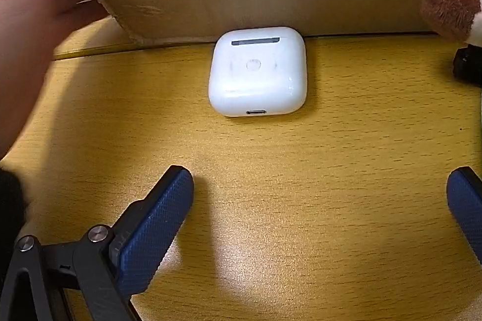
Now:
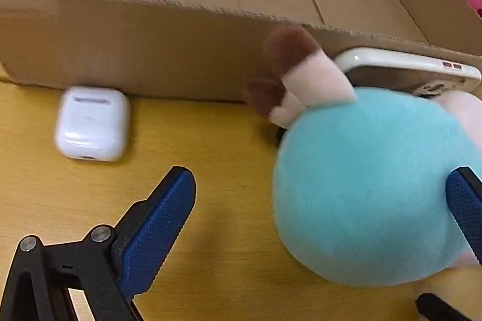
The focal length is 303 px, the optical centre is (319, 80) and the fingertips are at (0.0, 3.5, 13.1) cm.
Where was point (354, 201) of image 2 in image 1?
out of view
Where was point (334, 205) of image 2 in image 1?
out of view
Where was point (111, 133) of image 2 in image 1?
[287, 78]
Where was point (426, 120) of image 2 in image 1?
out of view
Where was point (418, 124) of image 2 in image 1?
out of view
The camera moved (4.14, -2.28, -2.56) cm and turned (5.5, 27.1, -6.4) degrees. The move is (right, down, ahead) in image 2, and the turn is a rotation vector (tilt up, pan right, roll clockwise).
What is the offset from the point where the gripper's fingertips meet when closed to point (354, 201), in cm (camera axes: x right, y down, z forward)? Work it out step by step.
In image 1: out of view, so can't triangulate
Estimated depth ≈ 10.9 cm
Right of the camera ≈ 1.4 cm
Down from the camera ≈ 4.6 cm
From the fingertips = (right, down, depth) - fingertips = (1.4, 4.6, 10.9) - (0.0, 3.5, 13.1) = (1.4, 1.1, -2.2) cm
Would closing now pinch that exact spot? yes
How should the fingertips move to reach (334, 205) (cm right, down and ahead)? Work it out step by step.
In image 1: out of view, so can't triangulate
Estimated depth ≈ 11.2 cm
Right of the camera ≈ 0.6 cm
Down from the camera ≈ 4.9 cm
From the fingertips = (right, down, depth) - fingertips = (0.6, 4.9, 11.2) - (0.0, 3.5, 13.1) = (0.6, 1.4, -1.9) cm
Would closing now pinch that exact spot? yes
